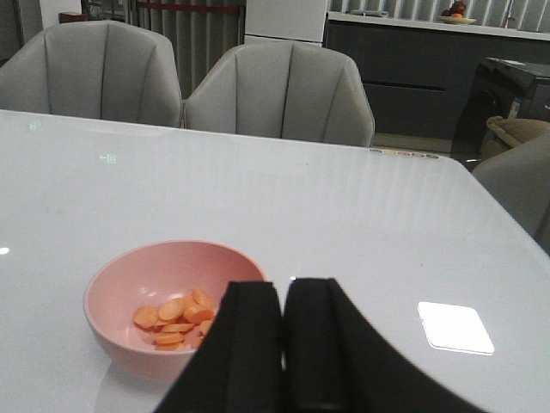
The camera sees pixel column 9, row 146 at a depth of 70.9 cm.
The camera sees pixel column 464, row 345 at a depth of 38.2 cm.
The camera sees pixel column 47, row 42 at a depth of 110.7 cm.
